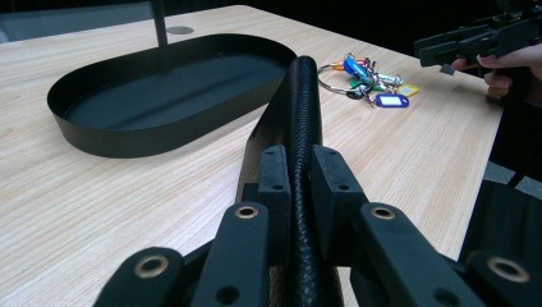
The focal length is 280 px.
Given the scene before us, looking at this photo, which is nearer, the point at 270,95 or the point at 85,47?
the point at 270,95

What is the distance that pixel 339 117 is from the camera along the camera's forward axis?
325mm

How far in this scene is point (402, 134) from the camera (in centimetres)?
30.8

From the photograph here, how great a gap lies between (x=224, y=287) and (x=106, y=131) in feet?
0.711

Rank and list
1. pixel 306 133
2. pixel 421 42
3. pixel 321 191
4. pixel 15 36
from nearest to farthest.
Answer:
1. pixel 321 191
2. pixel 306 133
3. pixel 421 42
4. pixel 15 36

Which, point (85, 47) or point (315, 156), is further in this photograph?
point (85, 47)

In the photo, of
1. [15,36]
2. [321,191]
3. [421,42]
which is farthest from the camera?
[15,36]

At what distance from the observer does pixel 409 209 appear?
0.226 m

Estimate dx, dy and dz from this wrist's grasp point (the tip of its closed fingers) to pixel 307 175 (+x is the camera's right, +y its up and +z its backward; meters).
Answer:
(0.005, -0.002, -0.001)

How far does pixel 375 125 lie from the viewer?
1.041 ft

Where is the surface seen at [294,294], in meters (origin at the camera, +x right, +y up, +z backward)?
(0.007, -0.039, -0.077)

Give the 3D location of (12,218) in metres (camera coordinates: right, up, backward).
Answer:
(-0.177, -0.044, -0.188)

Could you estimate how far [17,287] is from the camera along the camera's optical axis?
15.6 centimetres

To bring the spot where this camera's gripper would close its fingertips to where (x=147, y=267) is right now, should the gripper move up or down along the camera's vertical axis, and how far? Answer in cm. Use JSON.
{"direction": "down", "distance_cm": 1.6}

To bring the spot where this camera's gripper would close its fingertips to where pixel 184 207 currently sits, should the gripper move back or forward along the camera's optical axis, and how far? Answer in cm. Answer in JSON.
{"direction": "forward", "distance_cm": 9.5}

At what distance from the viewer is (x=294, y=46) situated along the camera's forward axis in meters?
0.498

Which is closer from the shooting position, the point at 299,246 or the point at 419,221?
the point at 299,246

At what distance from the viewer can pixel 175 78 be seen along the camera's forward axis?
0.360 m

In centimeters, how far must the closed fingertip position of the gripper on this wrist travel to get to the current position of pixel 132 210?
14.6

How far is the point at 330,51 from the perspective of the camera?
1.622ft

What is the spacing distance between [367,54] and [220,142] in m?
0.362

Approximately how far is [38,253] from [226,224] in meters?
0.176

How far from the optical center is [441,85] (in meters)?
0.425

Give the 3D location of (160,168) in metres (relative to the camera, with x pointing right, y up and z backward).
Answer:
(-0.095, -0.012, -0.237)

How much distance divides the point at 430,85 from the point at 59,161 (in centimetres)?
47.5

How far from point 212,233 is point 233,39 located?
0.326m

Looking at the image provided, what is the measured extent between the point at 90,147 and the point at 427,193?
29.4cm
